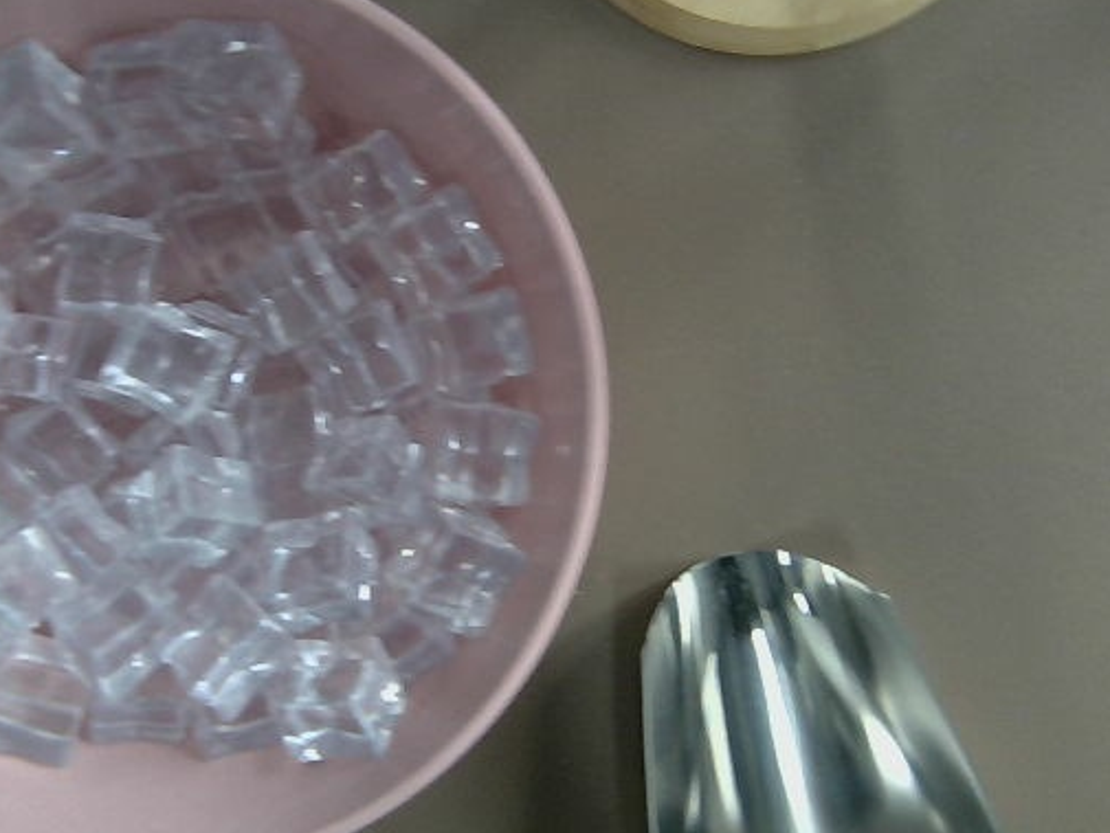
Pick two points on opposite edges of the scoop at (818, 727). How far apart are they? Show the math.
Physical size ≈ 8.6 cm
Opposite edges: (645, 727), (950, 727)
Size in pixels = 950 - 645 = 305 px
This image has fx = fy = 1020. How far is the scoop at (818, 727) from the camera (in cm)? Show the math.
Distance = focal length * physical size / size in pixels = 1020 * 8.6 / 305 = 28.8 cm
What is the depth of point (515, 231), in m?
0.229
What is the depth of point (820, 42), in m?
0.289
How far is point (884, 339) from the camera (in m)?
0.299
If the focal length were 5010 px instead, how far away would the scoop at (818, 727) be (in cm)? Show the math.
Distance = focal length * physical size / size in pixels = 5010 * 8.6 / 305 = 141.3 cm
